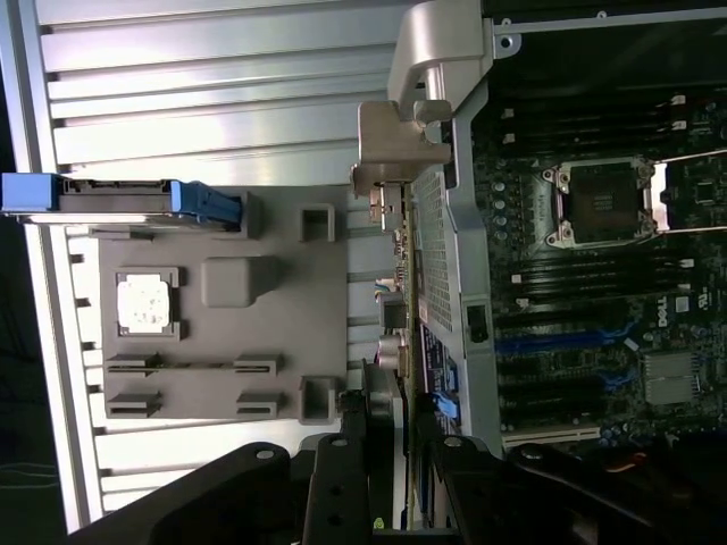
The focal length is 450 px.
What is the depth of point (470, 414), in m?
0.24
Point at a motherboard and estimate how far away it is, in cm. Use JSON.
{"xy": [602, 190], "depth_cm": 38.0}
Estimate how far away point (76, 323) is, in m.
0.40
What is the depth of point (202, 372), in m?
0.40
